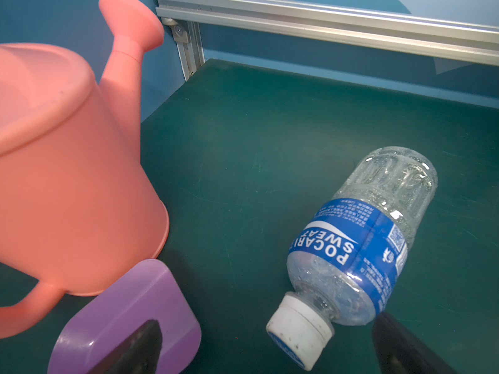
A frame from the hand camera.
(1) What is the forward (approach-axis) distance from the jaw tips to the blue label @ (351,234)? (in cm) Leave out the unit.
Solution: 3.2
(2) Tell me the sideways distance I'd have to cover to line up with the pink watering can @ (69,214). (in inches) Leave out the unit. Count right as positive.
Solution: -3.6
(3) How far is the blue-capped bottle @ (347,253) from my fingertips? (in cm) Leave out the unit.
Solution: 5.3
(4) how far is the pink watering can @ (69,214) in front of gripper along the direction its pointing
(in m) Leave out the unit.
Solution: 0.026
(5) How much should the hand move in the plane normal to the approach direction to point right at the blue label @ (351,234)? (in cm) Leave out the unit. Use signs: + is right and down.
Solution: 4.9, -2.2
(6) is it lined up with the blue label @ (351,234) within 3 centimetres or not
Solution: Nope.
